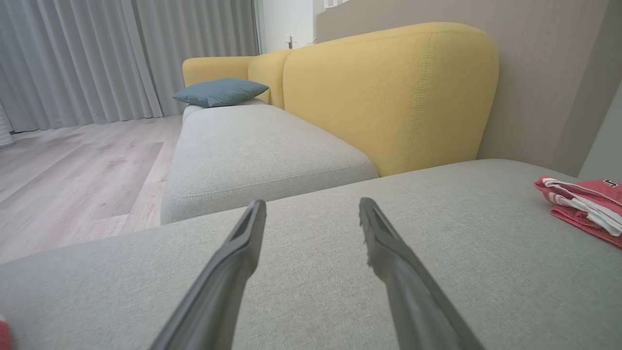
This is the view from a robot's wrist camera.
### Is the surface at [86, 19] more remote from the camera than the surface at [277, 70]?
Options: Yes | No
Yes

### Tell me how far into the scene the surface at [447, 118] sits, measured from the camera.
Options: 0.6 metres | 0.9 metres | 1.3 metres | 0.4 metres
0.6 metres

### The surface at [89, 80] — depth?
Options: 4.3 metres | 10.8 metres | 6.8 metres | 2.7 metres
2.7 metres

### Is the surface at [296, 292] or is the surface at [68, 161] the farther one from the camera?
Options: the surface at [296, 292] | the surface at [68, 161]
the surface at [68, 161]

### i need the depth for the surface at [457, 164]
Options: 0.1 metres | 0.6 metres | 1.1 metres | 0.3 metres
0.6 metres

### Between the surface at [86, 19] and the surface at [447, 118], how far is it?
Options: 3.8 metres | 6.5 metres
3.8 metres

